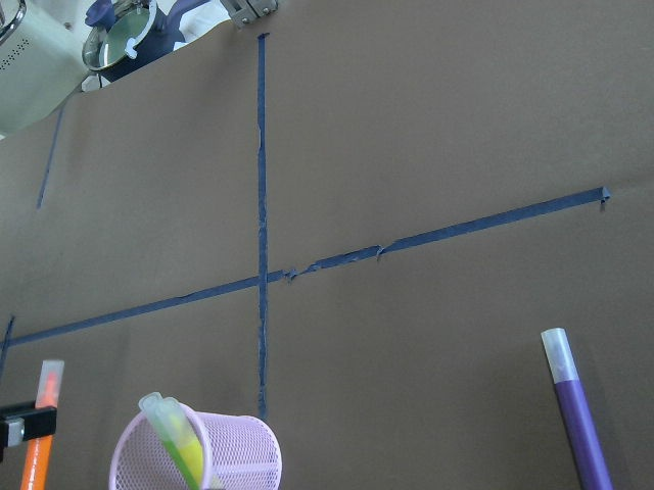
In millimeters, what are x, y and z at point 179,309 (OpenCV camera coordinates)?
(-158, 71, 503)

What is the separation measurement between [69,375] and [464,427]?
44.4cm

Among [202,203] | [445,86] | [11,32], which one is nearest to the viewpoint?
[445,86]

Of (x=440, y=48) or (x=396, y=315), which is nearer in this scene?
(x=396, y=315)

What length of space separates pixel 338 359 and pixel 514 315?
146mm

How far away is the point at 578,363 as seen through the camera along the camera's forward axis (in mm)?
321

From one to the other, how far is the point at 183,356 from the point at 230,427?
0.140 m

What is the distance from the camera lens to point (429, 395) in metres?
0.357

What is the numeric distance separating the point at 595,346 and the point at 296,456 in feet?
0.788

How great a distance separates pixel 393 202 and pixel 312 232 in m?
0.086

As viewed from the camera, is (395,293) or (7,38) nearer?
(395,293)

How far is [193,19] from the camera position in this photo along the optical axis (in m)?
0.824

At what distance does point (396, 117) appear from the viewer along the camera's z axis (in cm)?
47.0

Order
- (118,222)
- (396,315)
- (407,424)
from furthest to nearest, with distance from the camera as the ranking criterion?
(118,222)
(396,315)
(407,424)

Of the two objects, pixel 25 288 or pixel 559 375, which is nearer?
pixel 559 375

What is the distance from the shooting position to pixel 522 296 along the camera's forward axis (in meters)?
0.353

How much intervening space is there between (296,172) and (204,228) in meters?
0.125

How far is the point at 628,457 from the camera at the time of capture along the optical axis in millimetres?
290

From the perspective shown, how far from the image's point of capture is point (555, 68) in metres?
0.412

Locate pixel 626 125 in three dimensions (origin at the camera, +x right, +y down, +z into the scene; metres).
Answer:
(0.232, -0.092, 0.366)

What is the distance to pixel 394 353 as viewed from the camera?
381 mm

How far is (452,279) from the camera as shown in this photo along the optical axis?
0.383 metres

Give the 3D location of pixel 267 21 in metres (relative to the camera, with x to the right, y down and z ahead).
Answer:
(-0.080, -0.292, 0.621)
